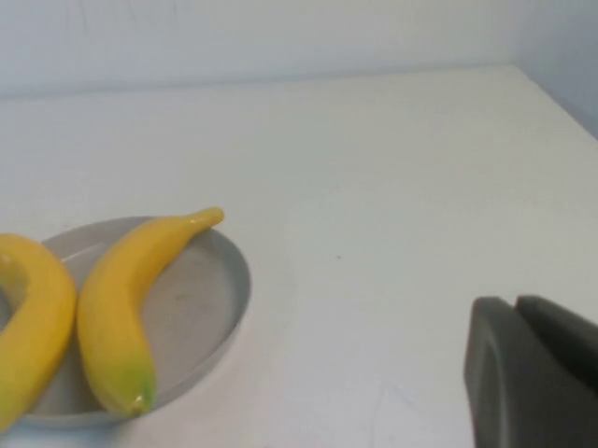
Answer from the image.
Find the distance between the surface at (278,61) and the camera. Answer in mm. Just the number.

668

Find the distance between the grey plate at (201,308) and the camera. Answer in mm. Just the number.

368

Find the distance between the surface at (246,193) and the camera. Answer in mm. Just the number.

485

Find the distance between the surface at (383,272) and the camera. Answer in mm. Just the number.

397

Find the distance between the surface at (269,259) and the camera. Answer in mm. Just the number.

412

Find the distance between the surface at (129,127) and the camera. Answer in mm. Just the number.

595

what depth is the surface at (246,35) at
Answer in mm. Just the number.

645

